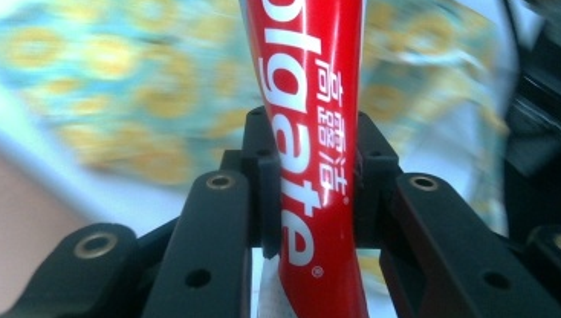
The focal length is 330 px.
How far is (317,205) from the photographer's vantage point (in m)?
0.086

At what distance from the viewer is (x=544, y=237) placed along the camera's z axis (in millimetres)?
64

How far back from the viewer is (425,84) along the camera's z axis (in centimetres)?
35.2

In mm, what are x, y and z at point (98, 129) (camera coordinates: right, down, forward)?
(-145, -24, 265)

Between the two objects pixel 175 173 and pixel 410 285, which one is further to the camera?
pixel 175 173

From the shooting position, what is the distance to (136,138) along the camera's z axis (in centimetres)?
26.7

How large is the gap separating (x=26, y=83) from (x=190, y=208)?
282 millimetres

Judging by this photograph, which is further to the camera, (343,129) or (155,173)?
(155,173)

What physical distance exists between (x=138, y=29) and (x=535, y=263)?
34.1 cm

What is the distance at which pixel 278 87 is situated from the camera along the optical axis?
8.5 centimetres

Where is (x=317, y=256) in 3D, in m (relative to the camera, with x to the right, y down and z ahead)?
(0.010, 0.026, 0.088)

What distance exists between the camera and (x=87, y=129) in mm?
263

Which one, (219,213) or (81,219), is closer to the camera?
(219,213)

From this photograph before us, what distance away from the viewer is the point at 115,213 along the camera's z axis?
24.7cm

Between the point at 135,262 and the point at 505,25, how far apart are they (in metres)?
0.520

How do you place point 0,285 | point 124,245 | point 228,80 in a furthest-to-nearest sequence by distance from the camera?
point 228,80
point 0,285
point 124,245

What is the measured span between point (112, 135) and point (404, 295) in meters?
0.254

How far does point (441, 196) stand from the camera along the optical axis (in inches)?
2.97

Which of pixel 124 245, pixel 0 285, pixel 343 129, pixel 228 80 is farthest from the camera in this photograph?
pixel 228 80

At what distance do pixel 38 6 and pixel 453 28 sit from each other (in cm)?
42.6

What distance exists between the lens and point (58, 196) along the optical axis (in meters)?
0.245

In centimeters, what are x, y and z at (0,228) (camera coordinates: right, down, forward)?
(-19.7, 4.9, 23.1)
